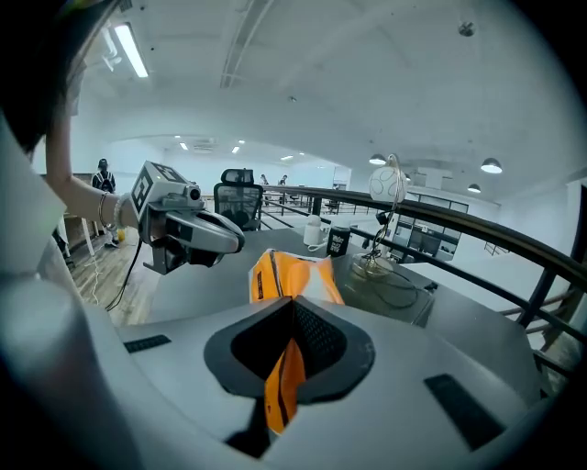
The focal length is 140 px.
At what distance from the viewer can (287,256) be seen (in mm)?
135

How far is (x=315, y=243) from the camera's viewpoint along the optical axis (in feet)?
1.999

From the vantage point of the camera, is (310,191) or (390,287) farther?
(310,191)

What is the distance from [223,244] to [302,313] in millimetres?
113

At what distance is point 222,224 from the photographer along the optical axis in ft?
0.609

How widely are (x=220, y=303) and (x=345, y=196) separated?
82.0 centimetres

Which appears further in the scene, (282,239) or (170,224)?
(282,239)

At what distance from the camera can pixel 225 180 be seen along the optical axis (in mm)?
1222

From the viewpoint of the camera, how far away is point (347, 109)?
8.528 feet

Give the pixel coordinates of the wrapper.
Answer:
(286, 363)

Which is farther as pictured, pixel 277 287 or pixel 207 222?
pixel 207 222

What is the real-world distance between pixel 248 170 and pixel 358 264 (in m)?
1.270

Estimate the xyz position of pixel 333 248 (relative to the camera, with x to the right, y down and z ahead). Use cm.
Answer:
(14.8, 6.5, 52.0)

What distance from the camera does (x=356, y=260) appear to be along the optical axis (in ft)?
1.540

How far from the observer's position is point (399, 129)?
2611mm

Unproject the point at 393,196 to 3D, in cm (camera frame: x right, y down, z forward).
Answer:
(29.8, -10.5, 35.9)

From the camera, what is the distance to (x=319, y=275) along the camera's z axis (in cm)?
12.8

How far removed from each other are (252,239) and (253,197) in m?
0.758
